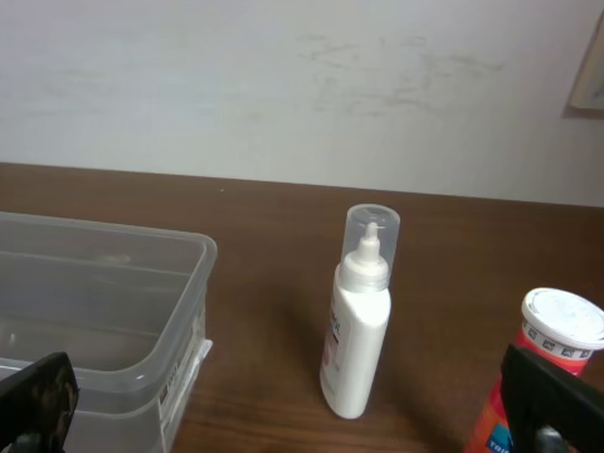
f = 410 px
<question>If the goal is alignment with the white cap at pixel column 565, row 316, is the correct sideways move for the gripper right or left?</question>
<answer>Right.</answer>
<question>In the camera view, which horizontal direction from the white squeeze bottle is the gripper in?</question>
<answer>Left.</answer>
